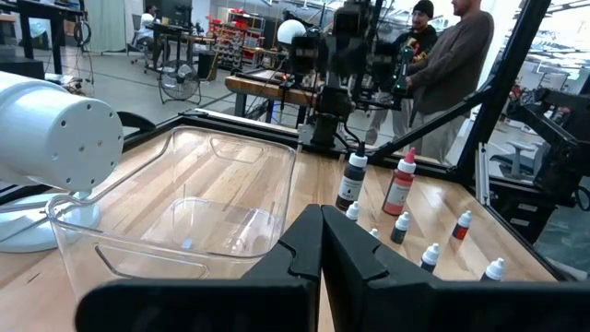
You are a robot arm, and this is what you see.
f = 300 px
Q1. If you stretched a string from the spot at pixel (141, 149) straight to the spot at pixel (6, 101), how long would it be?
A1. Around 33.3 cm

Q2. If you stretched a string from the spot at pixel (560, 188) straight to the spot at pixel (446, 207), how long would it be?
A2. Around 34.2 cm

Q3. If you stretched a string from the spot at pixel (344, 178) straight to the spot at pixel (186, 41), how long would it be?
A3. Around 374.6 cm

